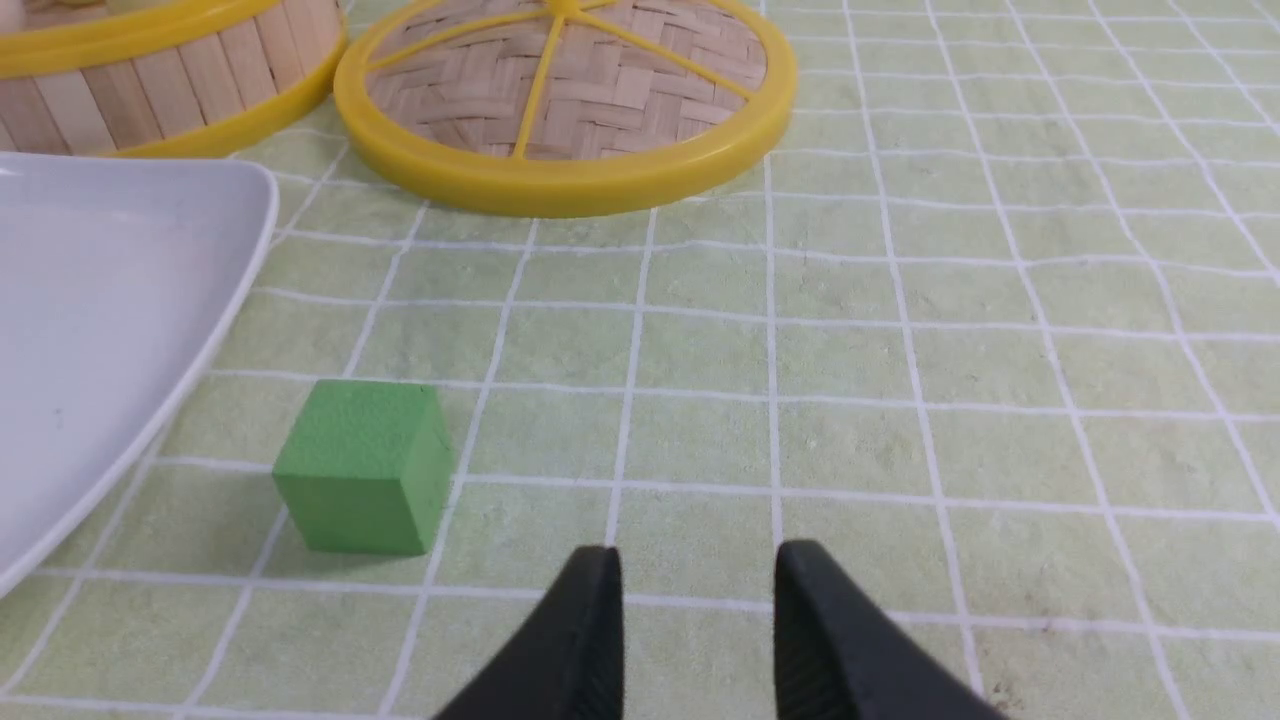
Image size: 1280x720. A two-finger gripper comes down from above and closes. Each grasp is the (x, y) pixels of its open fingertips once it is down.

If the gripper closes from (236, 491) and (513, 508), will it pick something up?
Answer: Yes

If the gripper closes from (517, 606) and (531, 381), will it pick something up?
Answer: No

